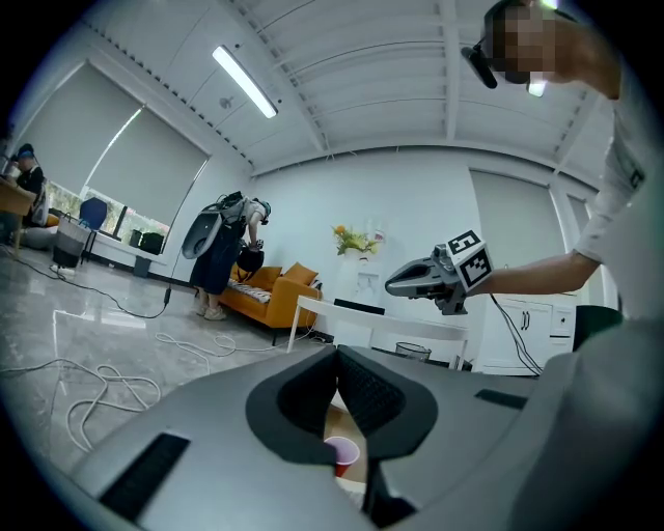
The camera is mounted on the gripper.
Tell me: the spot at pixel (220, 185) or the spot at pixel (288, 231), which is nearer the camera? Answer in JSON.
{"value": "spot at pixel (288, 231)"}
What's the depth of the spot at pixel (230, 151) in this frame? I need it in m. A rough figure will do. Answer in JSON.
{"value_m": 2.5}
Let me know how far beyond the spot at pixel (396, 171) the spot at pixel (216, 145) sits along the viewing direction. I need it in m. A rough figure will do. Answer in JSON.
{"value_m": 0.4}
What's the depth to the spot at pixel (447, 155)? I need it in m. A rough figure will do. Answer in JSON.
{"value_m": 1.6}
Estimate the distance from the camera to the spot at pixel (307, 307). I need it in m. A rough figure will do. Answer in JSON.
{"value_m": 0.4}
I need the actual distance from the spot at pixel (447, 155) to the spot at pixel (216, 145), not the on-screen one. I need it in m. A rough figure will do. Answer in JSON.
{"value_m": 4.1}
